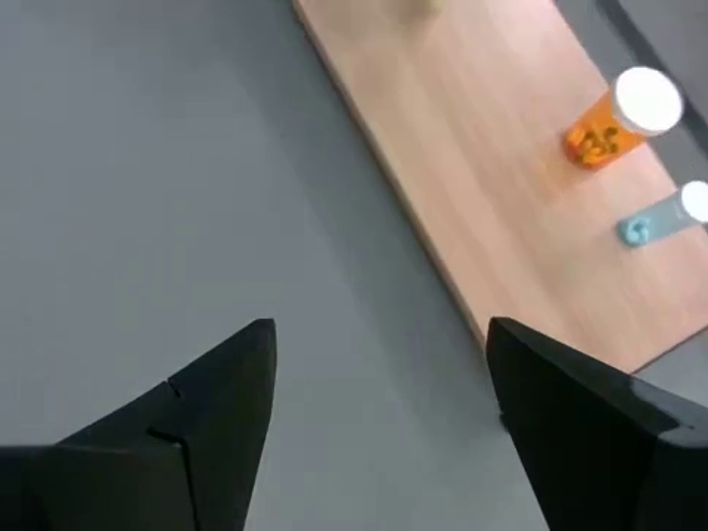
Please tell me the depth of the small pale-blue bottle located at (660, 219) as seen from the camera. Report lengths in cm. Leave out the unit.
31.2
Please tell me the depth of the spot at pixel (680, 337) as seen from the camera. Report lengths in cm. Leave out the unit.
33.4
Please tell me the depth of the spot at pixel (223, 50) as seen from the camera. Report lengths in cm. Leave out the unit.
38.9
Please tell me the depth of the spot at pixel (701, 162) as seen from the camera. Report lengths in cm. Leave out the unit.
126.3
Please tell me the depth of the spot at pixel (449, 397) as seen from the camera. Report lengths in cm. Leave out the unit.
34.6
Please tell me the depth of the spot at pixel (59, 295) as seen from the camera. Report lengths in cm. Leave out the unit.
32.3
